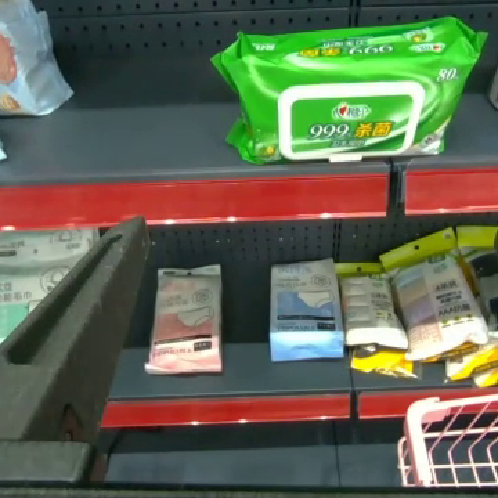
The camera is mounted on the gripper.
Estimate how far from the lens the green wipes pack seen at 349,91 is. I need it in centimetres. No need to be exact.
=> about 34 centimetres
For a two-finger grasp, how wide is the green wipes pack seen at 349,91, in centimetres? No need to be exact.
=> about 10 centimetres
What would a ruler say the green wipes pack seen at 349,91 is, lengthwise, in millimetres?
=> about 168 millimetres
